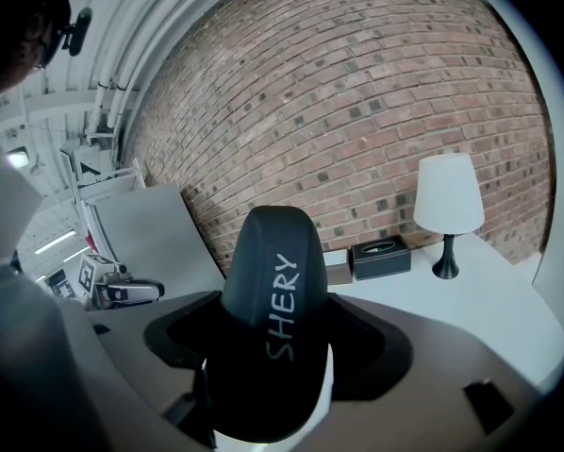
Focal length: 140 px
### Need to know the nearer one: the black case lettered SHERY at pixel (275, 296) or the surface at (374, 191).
The black case lettered SHERY at pixel (275, 296) is nearer the lens.

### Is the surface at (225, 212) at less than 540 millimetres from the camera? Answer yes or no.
no

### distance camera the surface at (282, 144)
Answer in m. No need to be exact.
Depth: 0.54 metres.

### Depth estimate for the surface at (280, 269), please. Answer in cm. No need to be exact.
Depth: 9 centimetres.

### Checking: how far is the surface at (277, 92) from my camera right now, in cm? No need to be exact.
Estimated at 45 centimetres.

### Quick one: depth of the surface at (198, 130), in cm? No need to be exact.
Roughly 64 centimetres.

